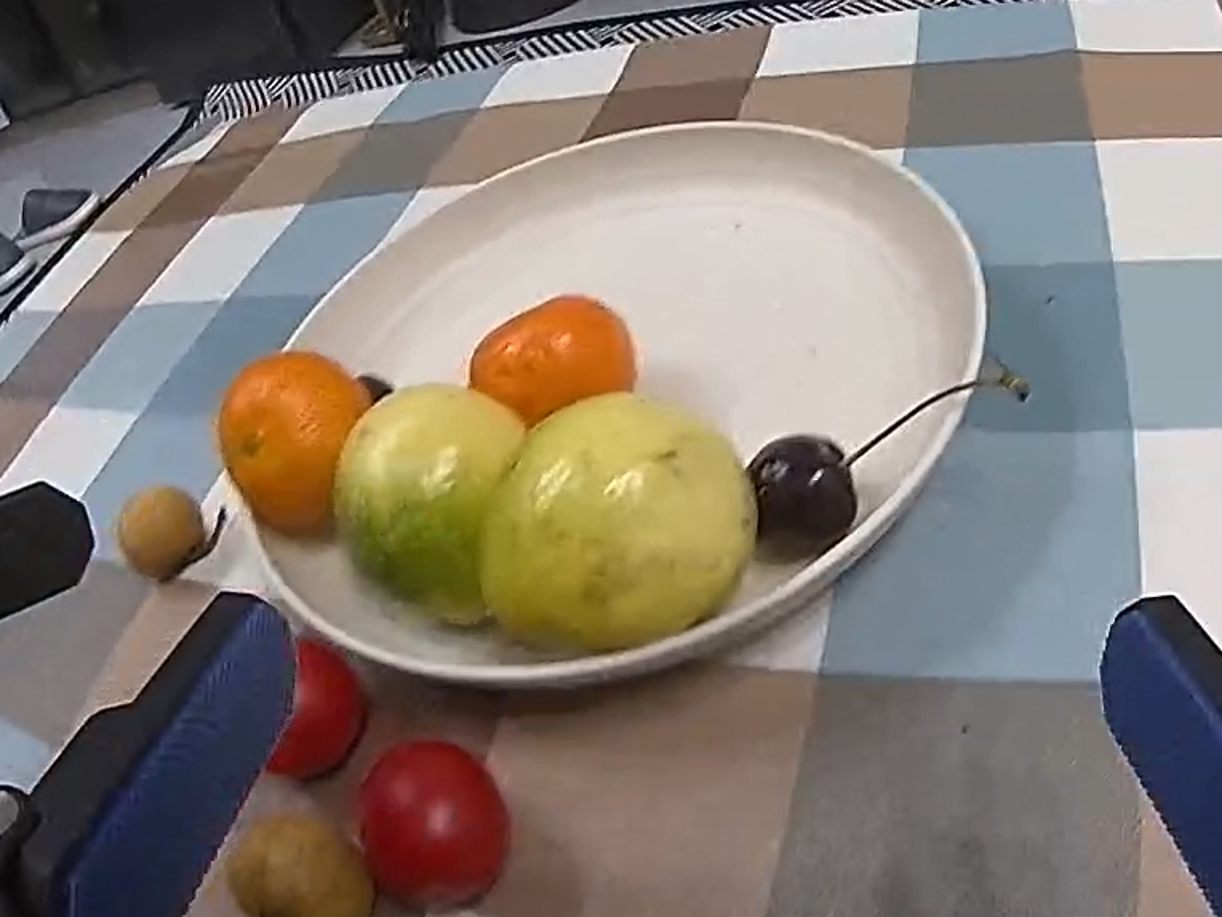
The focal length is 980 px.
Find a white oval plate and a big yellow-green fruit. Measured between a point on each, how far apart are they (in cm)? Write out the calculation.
White oval plate: at (790, 279), depth ~ 30.3 cm
Big yellow-green fruit: at (621, 525), depth ~ 18.2 cm
Difference in the image plane ~ 6.8 cm
Depth difference = 30.3 - 18.2 = 12.1 cm
Distance = sqrt(difference in the image plane**2 + depth difference**2) = sqrt(6.8**2 + 12.1**2) = 13.9 cm
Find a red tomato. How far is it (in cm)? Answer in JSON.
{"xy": [434, 821], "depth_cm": 17.2}
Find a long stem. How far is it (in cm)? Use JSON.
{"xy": [1013, 380], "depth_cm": 25.5}
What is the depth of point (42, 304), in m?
0.46
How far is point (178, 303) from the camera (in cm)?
41.2
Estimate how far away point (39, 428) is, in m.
0.37
